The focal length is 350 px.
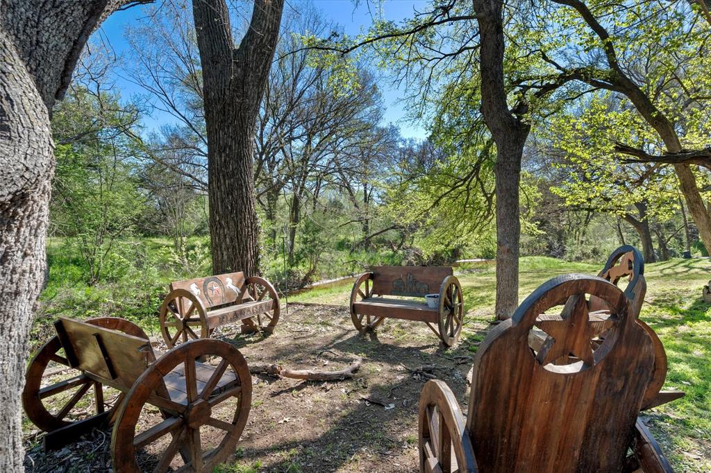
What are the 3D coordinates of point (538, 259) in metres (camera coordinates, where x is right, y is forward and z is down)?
(9.05, 17.31, 1.12)

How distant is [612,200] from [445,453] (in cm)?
1007

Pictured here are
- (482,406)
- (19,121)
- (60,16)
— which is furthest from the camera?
(60,16)

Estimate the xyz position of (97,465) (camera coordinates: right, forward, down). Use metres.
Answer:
(-1.70, 2.30, 1.51)

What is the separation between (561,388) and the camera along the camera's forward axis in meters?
1.21

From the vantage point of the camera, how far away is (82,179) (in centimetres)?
781

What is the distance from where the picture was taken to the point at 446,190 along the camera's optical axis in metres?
8.02

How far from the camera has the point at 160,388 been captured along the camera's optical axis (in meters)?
2.02

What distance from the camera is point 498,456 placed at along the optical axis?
4.13 ft

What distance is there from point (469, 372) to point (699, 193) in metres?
6.06

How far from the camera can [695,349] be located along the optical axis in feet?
14.6

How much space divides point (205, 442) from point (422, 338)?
10.5ft

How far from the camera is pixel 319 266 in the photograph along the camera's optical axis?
1326cm

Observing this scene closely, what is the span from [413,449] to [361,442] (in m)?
0.39

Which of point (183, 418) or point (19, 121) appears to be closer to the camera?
point (19, 121)

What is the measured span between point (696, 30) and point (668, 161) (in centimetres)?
346

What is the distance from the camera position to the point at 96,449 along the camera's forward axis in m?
2.46

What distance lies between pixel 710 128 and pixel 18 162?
378 inches

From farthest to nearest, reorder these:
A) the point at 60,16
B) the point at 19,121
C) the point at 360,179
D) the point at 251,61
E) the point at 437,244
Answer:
the point at 360,179, the point at 437,244, the point at 251,61, the point at 60,16, the point at 19,121

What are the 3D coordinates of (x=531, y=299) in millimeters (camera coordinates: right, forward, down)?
(571, 1137, 206)

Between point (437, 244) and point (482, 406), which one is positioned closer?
point (482, 406)

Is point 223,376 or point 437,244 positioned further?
point 437,244

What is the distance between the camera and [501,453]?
4.13ft
